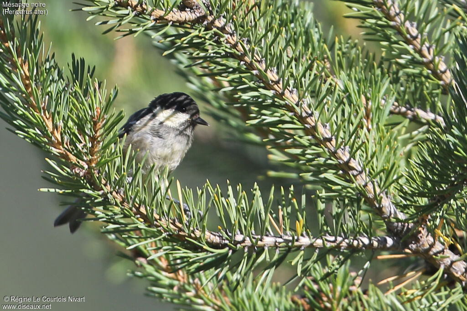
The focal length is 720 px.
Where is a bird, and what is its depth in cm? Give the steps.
Position in the image: (153, 139)
Endpoints: (54, 225), (194, 100)
Apparent span = sqrt((194 - 54)^2 + (225 - 100)^2) = 188 px
True span: about 9.5 cm
Depth = focal length * true span / apparent span = 720 * 9.5 / 188 = 36.4 cm
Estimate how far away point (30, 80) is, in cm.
21.7
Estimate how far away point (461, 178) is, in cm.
21.2
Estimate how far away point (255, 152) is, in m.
0.33
